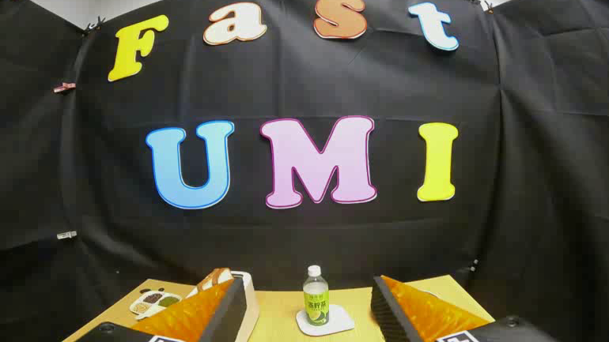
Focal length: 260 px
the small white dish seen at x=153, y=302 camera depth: 24.6 inches
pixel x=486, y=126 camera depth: 30.9 inches
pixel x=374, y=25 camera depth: 30.5 inches
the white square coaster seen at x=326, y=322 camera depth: 21.3 inches
